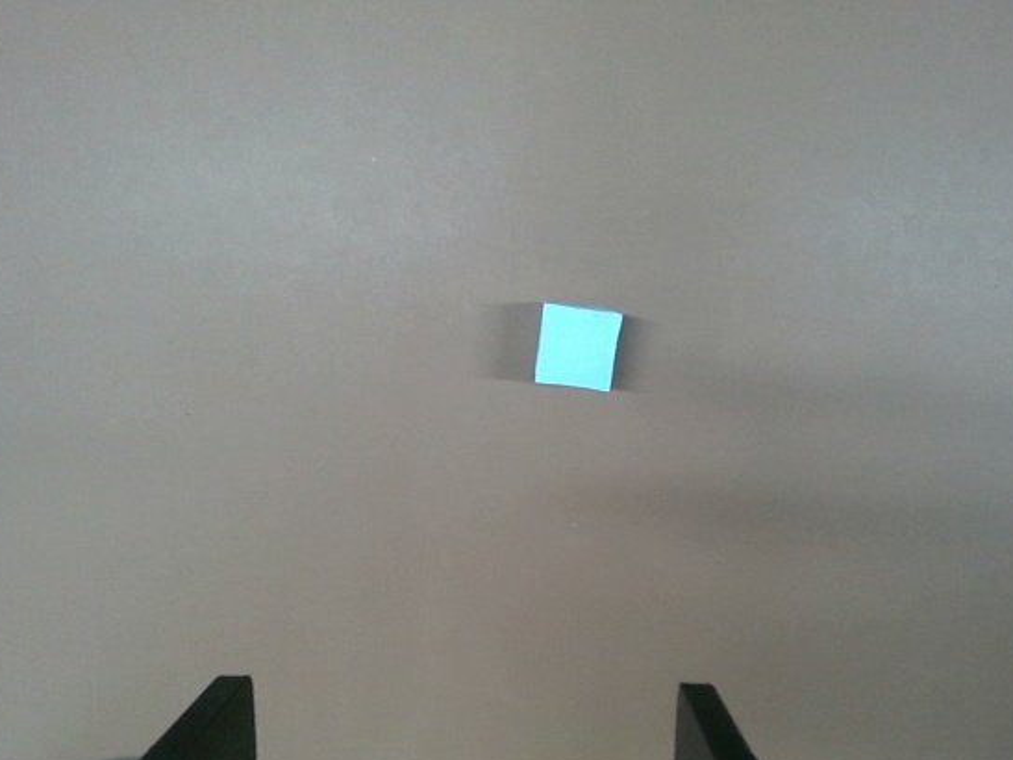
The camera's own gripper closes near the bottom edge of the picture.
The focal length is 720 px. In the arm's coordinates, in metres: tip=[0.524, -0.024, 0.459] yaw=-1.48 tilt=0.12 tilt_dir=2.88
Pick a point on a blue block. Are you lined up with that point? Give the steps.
Blue block: at (576, 338)
Where the gripper would land: (521, 418)
Gap right in the image ≈ 0.043 m
Gap up in the image ≈ 0.069 m
Image right, in the arm's axes = (cos(yaw), sin(yaw)) = (cos(-1.48), sin(-1.48)) = (0.091, -0.996)
Image up, in the arm's axes = (-sin(yaw), cos(yaw)) = (0.996, 0.091)
Move = gap right · image right + gap up · image up = 0.043 · (0.091, -0.996) + 0.069 · (0.996, 0.091) = (0.073, -0.037) m
New position = tip + move = (0.524, -0.024) + (0.073, -0.037) = (0.597, -0.061) m
Length of the move = √(0.073² + (-0.037)²) = 0.082 m
Lined up (within 0.02 m)? 0.082 ≥ 0.02, so no
